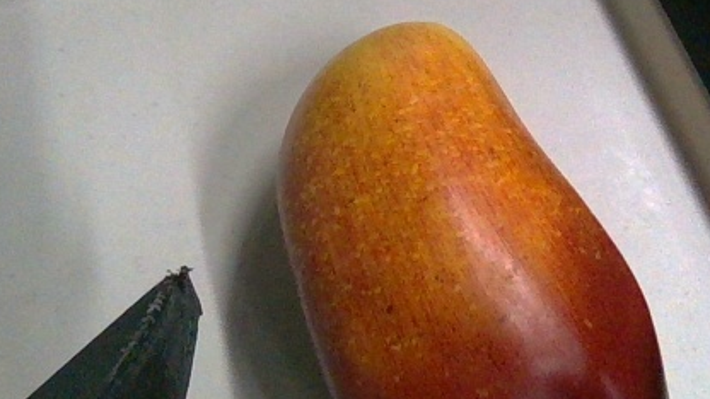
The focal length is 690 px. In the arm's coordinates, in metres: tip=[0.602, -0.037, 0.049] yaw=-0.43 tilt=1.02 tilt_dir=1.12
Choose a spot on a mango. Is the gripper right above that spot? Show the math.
Mango: at (478, 319)
Going straight down, the gripper lands at: (473, 303)
Offset right in the image ≈ 0.001 m
Offset up in the image ≈ -0.003 m
Image right, in the arm's axes = (cos(yaw), sin(yaw)) = (cos(-0.43), sin(-0.43)) = (0.909, -0.417)
Image up, in the arm's axes = (-sin(yaw), cos(yaw)) = (0.417, 0.909)
Move = offset right · image right + offset up · image up = 0.001 · (0.909, -0.417) + (-0.003) · (0.417, 0.909) = (0.000, -0.003) m
Target = tip + move = (0.602, -0.037) + (0.000, -0.003) = (0.602, -0.040) m
Length of the move = √(0.000² + (-0.003)²) = 0.003 m
Lined up (within 0.02 m)? 0.003 < 0.02, so yes
